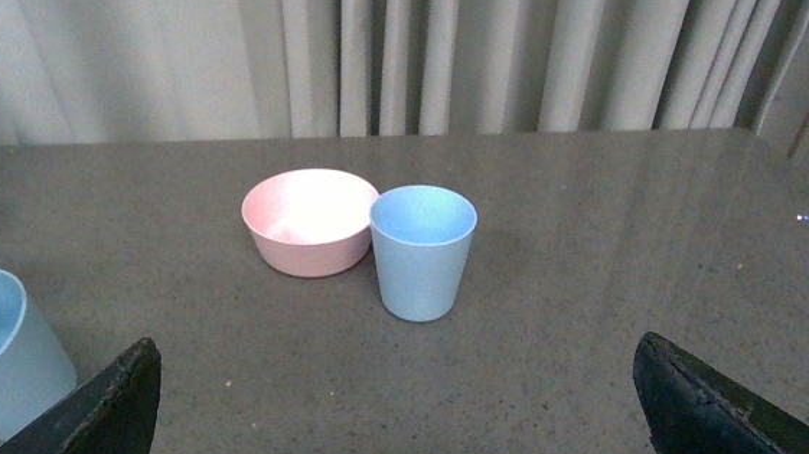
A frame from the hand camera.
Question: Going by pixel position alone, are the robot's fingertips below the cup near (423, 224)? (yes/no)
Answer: yes

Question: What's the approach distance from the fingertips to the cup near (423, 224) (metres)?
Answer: around 0.319 metres

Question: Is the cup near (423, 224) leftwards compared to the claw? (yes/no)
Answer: no

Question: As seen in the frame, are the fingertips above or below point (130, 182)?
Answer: below

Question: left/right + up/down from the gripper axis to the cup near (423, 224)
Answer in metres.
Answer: right 0.050 metres and down 0.159 metres

